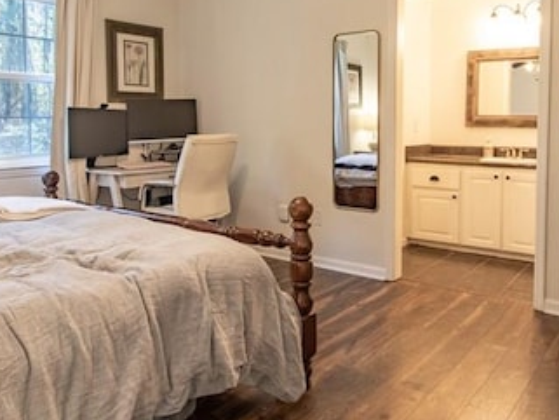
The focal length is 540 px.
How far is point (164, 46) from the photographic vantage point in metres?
4.83

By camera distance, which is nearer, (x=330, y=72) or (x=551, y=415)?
(x=551, y=415)

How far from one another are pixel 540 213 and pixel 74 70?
135 inches

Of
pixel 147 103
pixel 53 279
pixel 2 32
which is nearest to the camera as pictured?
pixel 53 279

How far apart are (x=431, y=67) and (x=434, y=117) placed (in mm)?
495

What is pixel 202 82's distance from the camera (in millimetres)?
4894

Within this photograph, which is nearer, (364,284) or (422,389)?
(422,389)

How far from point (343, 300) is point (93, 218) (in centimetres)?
172

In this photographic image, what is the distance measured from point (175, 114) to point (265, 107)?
86 centimetres

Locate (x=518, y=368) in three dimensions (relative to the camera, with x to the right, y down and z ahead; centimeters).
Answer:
(114, 74, 260)

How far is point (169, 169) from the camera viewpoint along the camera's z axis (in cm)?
441

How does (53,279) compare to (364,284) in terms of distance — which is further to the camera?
(364,284)

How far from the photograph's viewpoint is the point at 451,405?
2.30m

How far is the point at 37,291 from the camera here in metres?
1.60

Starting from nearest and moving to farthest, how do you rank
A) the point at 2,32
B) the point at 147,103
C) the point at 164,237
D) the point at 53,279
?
the point at 53,279 → the point at 164,237 → the point at 2,32 → the point at 147,103

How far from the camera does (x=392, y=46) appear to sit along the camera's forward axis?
12.1 feet

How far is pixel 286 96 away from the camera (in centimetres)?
434

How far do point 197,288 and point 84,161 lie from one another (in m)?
2.67

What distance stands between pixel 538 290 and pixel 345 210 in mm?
1471

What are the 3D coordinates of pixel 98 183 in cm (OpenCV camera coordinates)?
(-141, -22, 427)

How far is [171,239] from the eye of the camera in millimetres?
2109

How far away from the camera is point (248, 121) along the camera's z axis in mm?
4631

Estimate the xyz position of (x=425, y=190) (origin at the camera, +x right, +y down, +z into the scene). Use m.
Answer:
(1.32, -0.18, 4.75)
